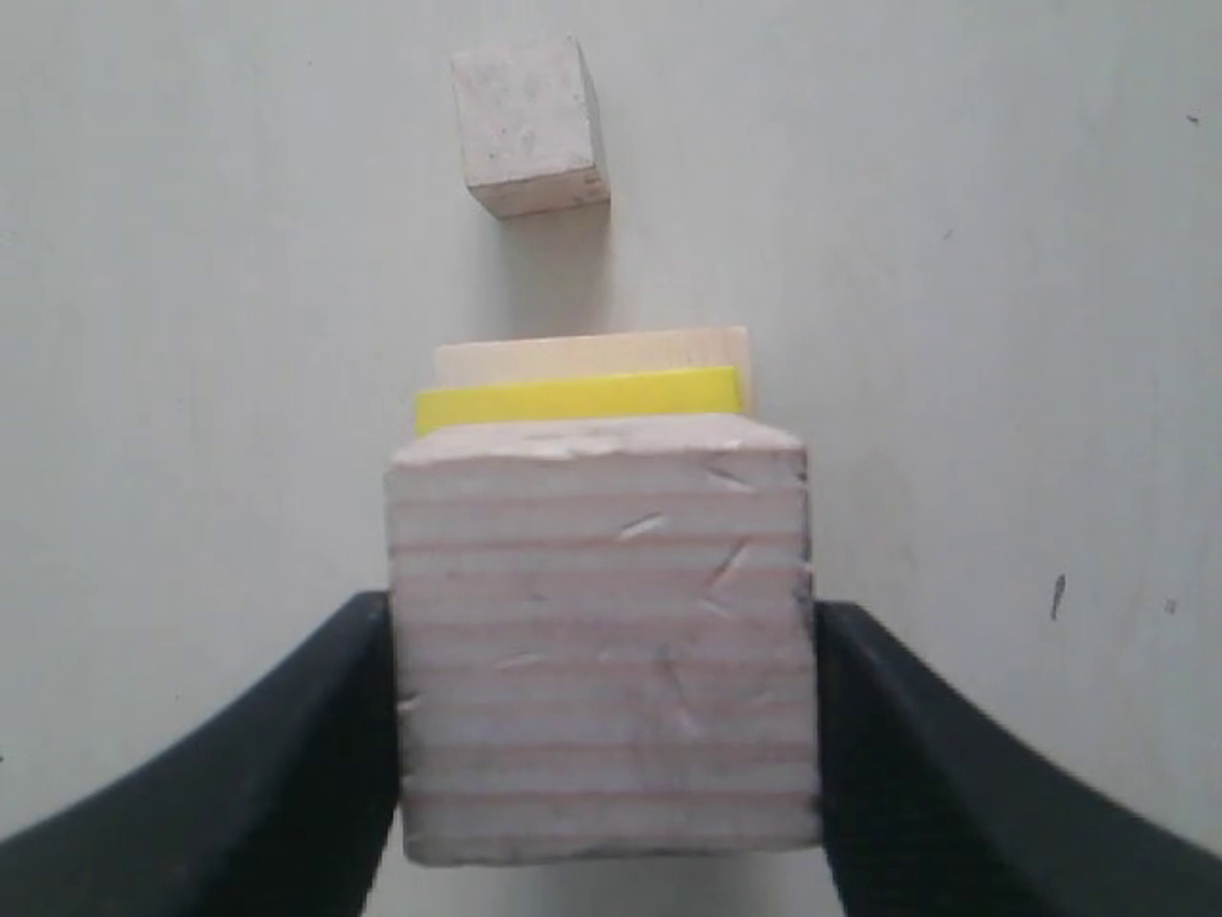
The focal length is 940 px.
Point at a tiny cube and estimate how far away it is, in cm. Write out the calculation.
Location: (527, 113)
Edge pixels: (516, 44), (540, 210)
Size in pixels = sqrt((540 - 516)^2 + (210 - 44)^2) = 168 px
Physical size ≈ 4.9 cm
Depth = focal length * physical size / size in pixels = 940 * 4.9 / 168 = 27.4 cm
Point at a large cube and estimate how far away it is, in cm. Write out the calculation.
Location: (600, 577)
Edge pixels: (397, 648), (807, 629)
Size in pixels = sqrt((807 - 397)^2 + (648 - 629)^2) = 410 px
Physical size ≈ 4.7 cm
Depth = focal length * physical size / size in pixels = 940 * 4.7 / 410 = 10.8 cm
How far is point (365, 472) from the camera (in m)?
0.316
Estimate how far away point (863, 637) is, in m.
0.106
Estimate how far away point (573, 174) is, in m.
0.278
